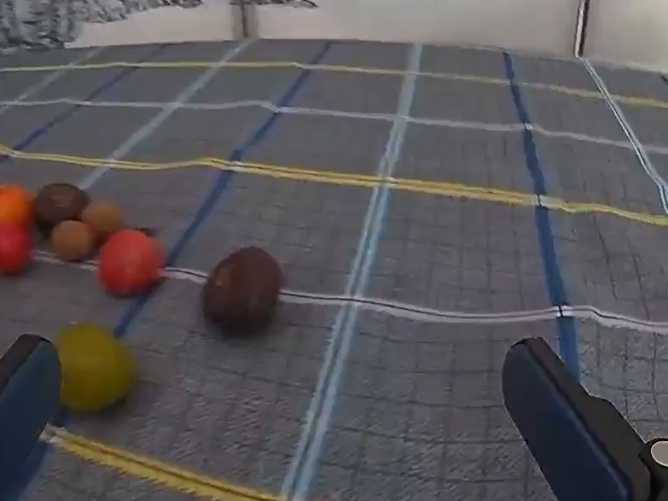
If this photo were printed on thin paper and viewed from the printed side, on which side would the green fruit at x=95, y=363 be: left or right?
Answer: Left.
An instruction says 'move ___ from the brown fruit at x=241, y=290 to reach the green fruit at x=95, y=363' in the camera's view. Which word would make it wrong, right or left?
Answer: Right.
